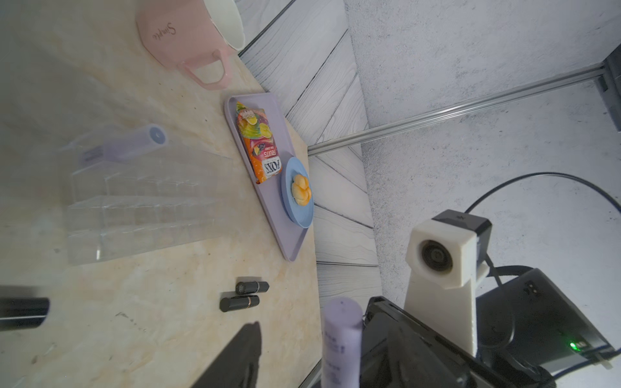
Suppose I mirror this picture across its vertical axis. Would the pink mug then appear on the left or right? Right
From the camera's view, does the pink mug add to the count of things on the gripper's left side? Yes
